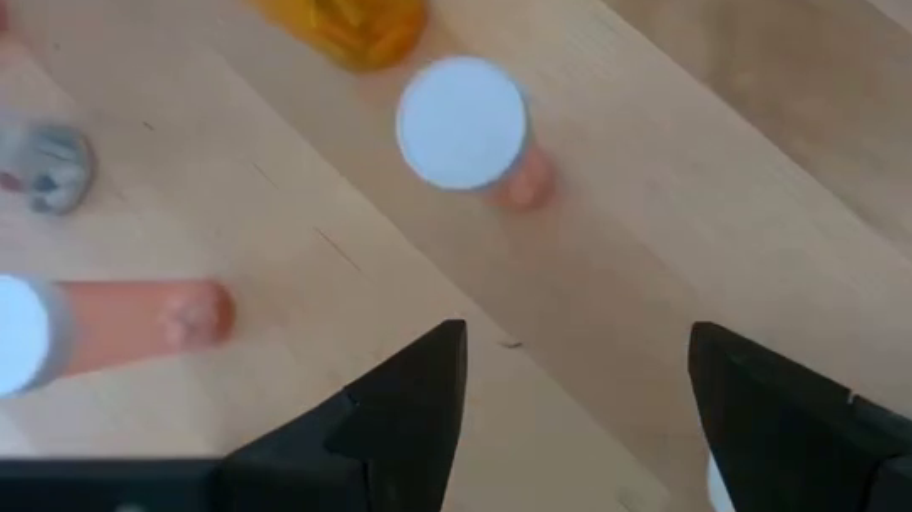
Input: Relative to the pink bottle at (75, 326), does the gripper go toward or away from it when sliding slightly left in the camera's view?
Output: Toward
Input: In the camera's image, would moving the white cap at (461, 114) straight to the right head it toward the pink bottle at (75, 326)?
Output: No
